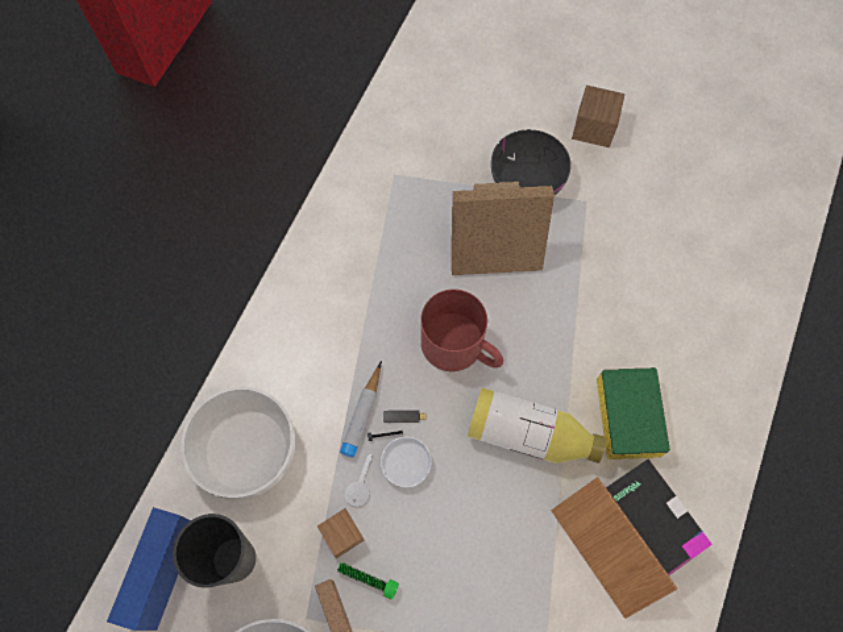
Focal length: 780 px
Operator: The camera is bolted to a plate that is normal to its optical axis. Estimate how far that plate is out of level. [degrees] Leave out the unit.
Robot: 22
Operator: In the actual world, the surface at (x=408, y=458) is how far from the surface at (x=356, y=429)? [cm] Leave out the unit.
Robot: 6.7
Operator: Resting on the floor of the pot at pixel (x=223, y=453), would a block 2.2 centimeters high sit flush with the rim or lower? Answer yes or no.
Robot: yes
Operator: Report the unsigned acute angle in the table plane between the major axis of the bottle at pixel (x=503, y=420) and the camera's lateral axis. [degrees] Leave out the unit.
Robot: 17
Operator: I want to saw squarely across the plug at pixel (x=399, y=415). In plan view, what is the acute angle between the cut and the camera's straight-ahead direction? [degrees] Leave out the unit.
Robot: 1
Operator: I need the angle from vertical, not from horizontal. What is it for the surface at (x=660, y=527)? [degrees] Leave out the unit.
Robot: 90
